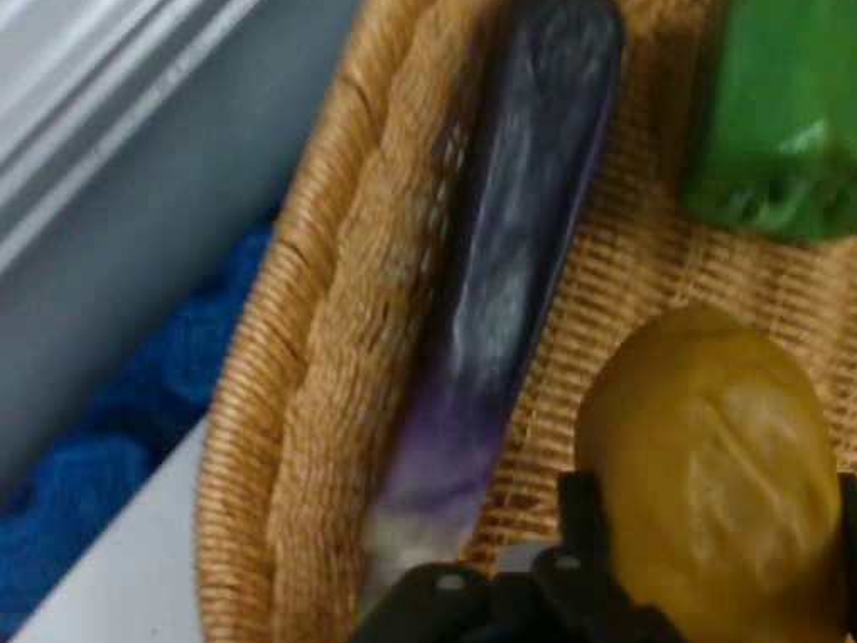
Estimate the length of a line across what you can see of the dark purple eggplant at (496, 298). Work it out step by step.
Actual size ≈ 3.1 cm
Edges: (440, 284), (547, 312)
Size in the image = √((547 − 440)² + (312 − 284)²) = 111 px
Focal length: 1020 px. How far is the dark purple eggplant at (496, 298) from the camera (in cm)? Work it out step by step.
Distance = focal length × actual size ÷ size in the image = 1020 × 3.1 ÷ 111 = 28.5 cm
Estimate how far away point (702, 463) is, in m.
0.164
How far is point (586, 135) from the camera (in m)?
0.292
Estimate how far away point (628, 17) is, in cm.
33.7
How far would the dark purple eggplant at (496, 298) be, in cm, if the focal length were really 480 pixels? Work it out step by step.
Distance = focal length × actual size ÷ size in the image = 480 × 3.1 ÷ 111 = 13.4 cm
